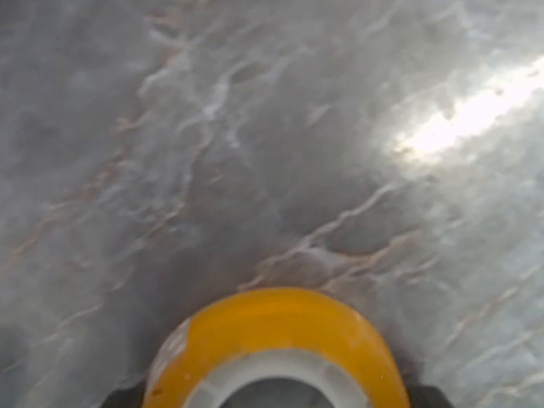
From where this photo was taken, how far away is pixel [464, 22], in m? About 0.074 m.
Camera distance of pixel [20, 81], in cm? Looks like 7.8 cm.
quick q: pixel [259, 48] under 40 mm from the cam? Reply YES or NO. NO
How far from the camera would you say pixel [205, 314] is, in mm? 91 mm or so.
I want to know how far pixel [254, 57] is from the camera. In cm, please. It's about 7.6 cm away.
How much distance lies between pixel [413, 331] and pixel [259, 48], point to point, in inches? Somewhere around 2.4 in.
